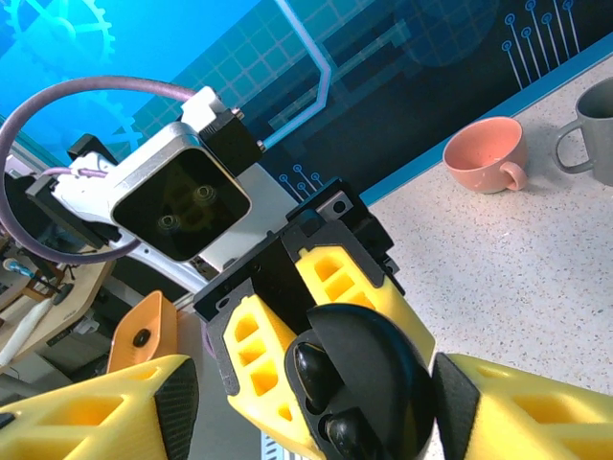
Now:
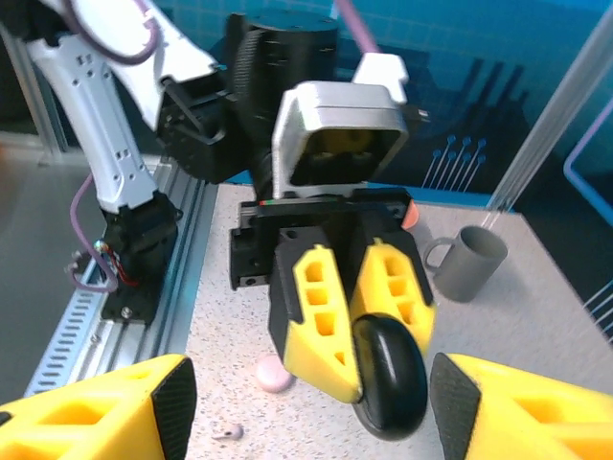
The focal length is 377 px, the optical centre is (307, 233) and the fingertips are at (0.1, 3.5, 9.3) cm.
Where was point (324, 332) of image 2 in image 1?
[264, 389]
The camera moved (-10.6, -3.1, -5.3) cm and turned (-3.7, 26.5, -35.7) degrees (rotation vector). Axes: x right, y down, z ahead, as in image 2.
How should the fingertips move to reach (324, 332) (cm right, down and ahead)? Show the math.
Same point in image 1: (264, 389)
Lens distortion: small
Without the rotation = (264, 389) rotated by (3.7, -26.5, 35.7) degrees = (-25, 270)
Disparity in x = -25 - 324 = -349 px
Pixels from centre = -25 - 307 = -332 px
Depth = (focal length × move right - pixels from centre × move ahead) / disparity = (377 × (-10.6) - (-332) × (-5.3)) / (-349) = (-3996.2 - 1759.6) / (-349) = -5755.8 / (-349) = 16.5 cm
Right of the camera = (x - centre x) × depth / focal length = (324 - 307) × 16.5 / 377 = 0.7 cm
Down from the camera = (y - centre y) × depth / focal length = (332 - 233) × 16.5 / 377 = 4.3 cm
From the fingertips = (right, down, depth) - fingertips = (0.7, 4.3, 16.5) - (0.1, 3.5, 9.3) = (0.6, 0.8, 7.2) cm
If I closed now, would that point be between the fingertips? no
